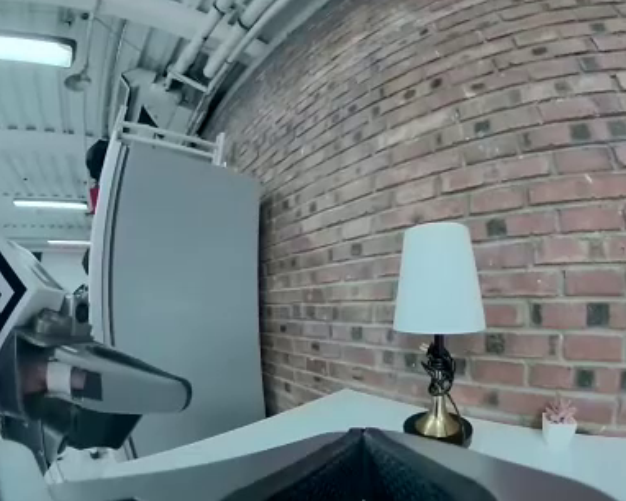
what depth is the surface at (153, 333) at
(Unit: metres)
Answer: Approximately 0.685 metres
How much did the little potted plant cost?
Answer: I can't tell its price from the photo.
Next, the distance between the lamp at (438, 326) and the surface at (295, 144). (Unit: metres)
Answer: Approximately 0.907 metres
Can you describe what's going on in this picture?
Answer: A wide-angle view shows a white tabletop against a brick wall, with a white-shaded lamp and a small pink plant in a white pot on it. A large grey panel stands to the left, with part of a robotic device in front of it. Pipes and bright light fixtures run along the ceiling, and dark gripper parts show at the bottom edge.
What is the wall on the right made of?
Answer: Reddish brick with some dark bricks
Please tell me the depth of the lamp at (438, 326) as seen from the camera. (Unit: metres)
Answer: Approximately 0.312 metres
